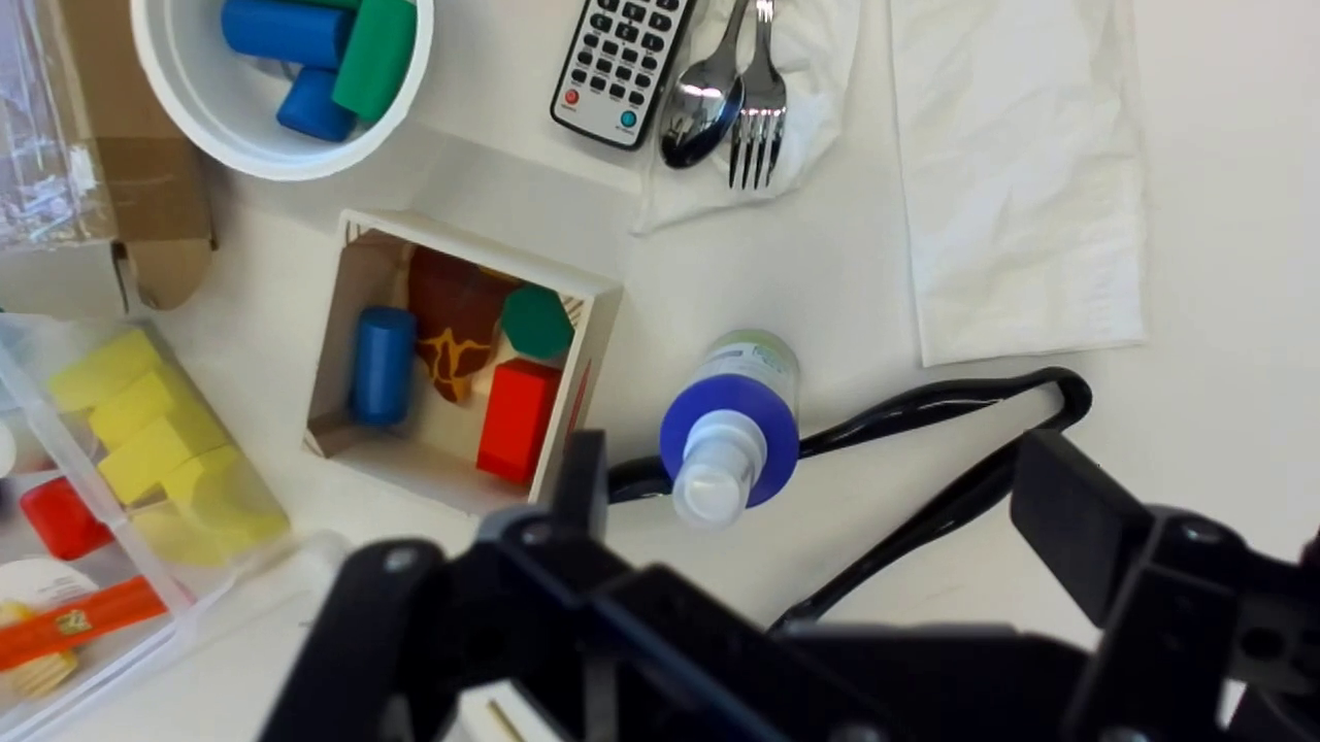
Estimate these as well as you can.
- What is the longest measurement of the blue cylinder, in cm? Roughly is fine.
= 7
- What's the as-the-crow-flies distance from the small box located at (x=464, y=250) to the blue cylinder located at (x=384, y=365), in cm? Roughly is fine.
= 9
